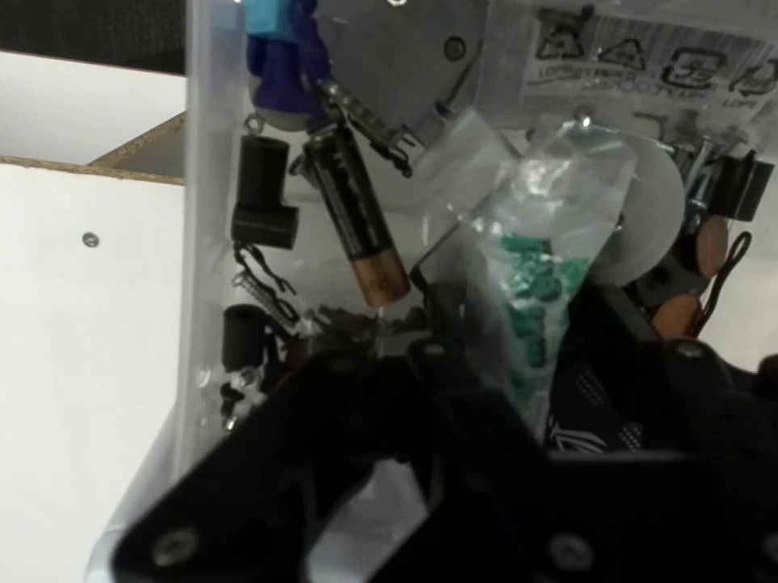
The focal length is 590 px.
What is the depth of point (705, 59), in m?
0.134
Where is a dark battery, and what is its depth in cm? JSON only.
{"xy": [336, 167], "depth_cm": 15.3}
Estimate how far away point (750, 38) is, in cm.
12.9
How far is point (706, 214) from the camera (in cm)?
16.9
